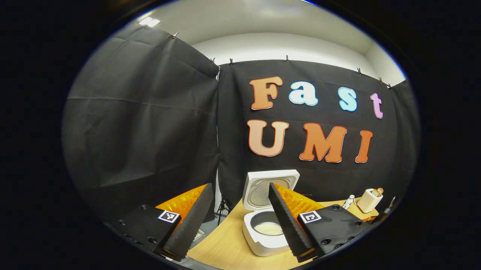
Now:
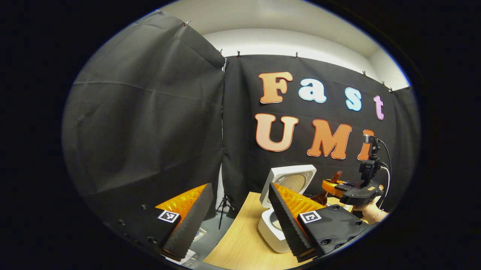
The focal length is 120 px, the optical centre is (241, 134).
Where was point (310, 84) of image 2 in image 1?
[301, 88]
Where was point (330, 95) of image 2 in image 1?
[321, 96]
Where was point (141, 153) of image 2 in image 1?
[139, 157]
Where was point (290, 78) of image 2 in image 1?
[280, 82]
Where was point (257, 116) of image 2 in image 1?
[249, 122]
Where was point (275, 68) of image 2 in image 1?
[266, 73]
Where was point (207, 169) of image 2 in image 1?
[202, 173]
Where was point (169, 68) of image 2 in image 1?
[161, 82]
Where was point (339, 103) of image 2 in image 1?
[332, 104]
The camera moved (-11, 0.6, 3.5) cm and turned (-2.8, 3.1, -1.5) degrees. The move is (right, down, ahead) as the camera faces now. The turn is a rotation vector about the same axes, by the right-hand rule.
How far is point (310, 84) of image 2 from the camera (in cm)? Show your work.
Match in image 1: (301, 88)
Lens distortion: too large to triangulate
Estimated depth ≈ 75.3 cm
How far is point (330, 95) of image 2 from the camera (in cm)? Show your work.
Match in image 1: (321, 96)
Lens distortion: too large to triangulate
Estimated depth ≈ 70.0 cm
